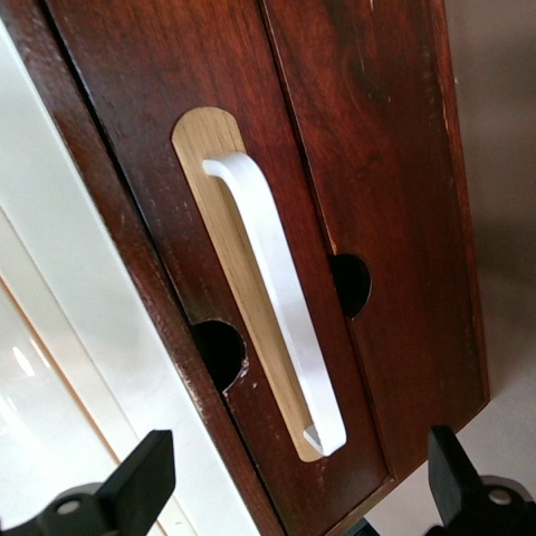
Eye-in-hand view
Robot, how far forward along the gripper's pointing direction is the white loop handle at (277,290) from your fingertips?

33 millimetres

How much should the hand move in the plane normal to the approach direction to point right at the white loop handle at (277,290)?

Left by 11 millimetres; up by 40 millimetres

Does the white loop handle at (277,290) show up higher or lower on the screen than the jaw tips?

Higher

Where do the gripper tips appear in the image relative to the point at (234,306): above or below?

Below

